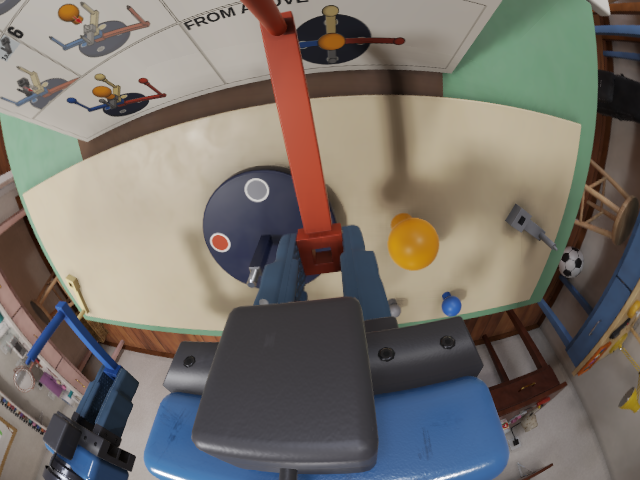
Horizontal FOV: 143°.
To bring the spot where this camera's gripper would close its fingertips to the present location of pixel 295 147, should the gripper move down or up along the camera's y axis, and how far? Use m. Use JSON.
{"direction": "up", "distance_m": 0.051}

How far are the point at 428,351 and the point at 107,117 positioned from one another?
12.67 inches

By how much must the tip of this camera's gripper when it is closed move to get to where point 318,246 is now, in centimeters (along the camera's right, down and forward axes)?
(-0.3, -0.2, -1.3)

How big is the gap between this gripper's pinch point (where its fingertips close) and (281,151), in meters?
0.118

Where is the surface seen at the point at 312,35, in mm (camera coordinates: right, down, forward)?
(-5, -146, 142)

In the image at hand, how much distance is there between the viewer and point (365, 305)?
3.63 inches

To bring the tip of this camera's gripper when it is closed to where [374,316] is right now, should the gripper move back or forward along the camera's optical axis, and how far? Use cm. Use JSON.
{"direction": "back", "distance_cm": 7.1}

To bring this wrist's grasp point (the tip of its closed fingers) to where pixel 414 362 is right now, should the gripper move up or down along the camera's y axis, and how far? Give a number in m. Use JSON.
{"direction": "down", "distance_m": 0.027}

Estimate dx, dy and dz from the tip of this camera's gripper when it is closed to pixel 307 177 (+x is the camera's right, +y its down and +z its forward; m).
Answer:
(-0.008, -0.038, -0.029)

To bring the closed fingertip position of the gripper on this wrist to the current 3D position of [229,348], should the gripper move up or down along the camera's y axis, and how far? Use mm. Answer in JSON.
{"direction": "down", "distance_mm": 17}

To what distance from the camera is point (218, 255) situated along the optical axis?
268 millimetres

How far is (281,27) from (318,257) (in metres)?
0.128

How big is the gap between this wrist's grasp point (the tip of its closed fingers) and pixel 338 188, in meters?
0.106

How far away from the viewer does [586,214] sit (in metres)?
1.090

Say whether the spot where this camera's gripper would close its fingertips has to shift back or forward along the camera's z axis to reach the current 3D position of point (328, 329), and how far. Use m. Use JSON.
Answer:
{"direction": "back", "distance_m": 0.110}

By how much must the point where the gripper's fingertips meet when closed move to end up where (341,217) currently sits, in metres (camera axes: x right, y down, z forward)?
(0.020, -0.029, 0.105)

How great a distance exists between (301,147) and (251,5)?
0.242 feet

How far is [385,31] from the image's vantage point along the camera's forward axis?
13.8cm

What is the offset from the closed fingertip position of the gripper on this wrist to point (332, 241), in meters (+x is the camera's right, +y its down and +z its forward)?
(0.005, -0.005, -0.015)

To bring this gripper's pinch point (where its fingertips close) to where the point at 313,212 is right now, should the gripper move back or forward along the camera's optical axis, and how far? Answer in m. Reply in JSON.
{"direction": "back", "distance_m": 0.019}
